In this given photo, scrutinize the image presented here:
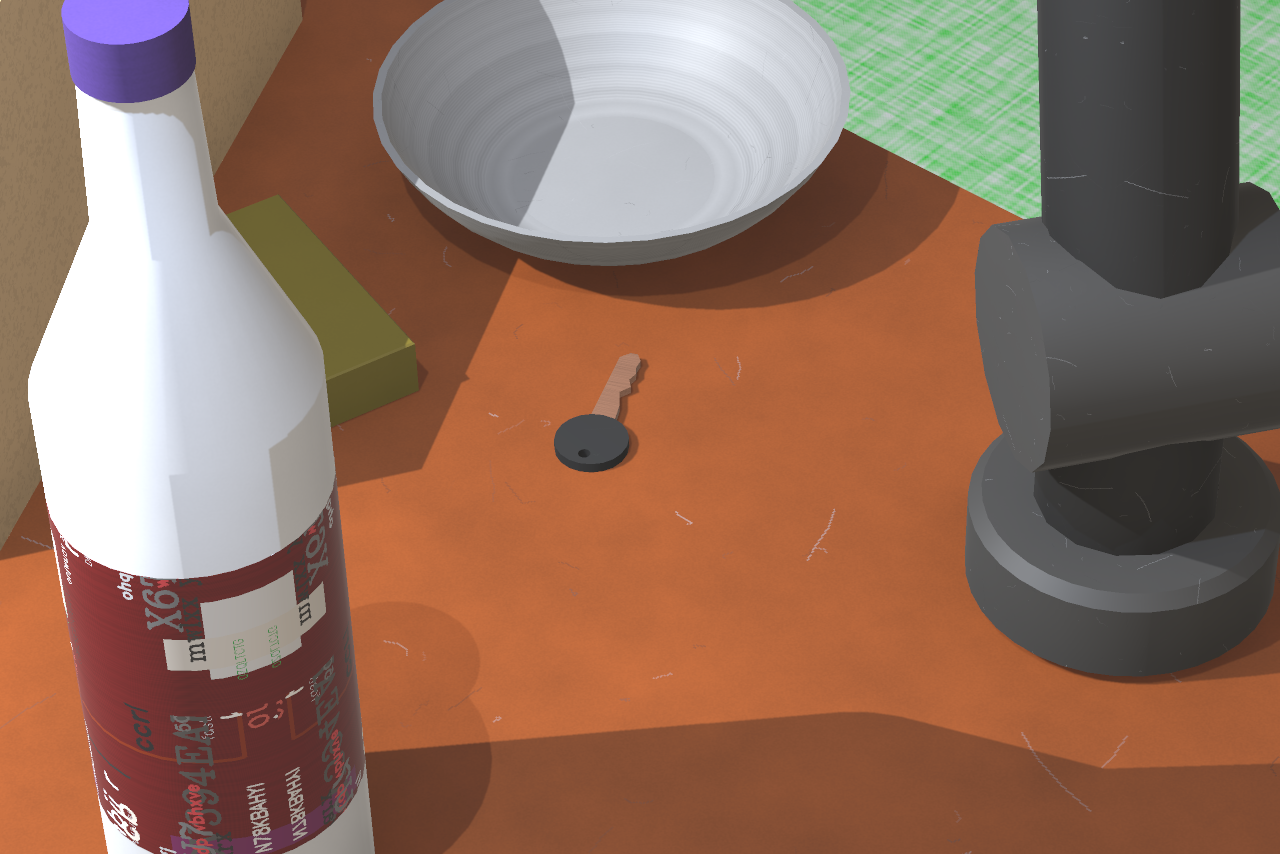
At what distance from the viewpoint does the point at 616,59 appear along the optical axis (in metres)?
1.34

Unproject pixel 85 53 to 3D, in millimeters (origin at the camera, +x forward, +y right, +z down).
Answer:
(869, -130, -87)

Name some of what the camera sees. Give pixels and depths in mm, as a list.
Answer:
- key [599,425]: 1207 mm
- bowl [611,120]: 1329 mm

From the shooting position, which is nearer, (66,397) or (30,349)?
(66,397)

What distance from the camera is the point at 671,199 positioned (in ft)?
4.25

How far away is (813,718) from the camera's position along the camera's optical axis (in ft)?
3.65

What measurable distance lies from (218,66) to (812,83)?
209 mm

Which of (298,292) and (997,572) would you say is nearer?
(997,572)

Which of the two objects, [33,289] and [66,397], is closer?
[66,397]

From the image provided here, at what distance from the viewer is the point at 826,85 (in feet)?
4.24

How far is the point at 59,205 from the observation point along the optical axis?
117.7cm

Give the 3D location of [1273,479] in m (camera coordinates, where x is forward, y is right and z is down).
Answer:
(1.140, 0.195, 0.016)

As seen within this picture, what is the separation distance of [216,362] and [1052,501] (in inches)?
11.99

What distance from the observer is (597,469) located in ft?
3.92

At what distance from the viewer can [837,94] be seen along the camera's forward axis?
127.9 cm

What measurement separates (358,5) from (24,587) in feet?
1.06

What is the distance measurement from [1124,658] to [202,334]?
1.096ft

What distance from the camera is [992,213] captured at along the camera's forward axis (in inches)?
50.81
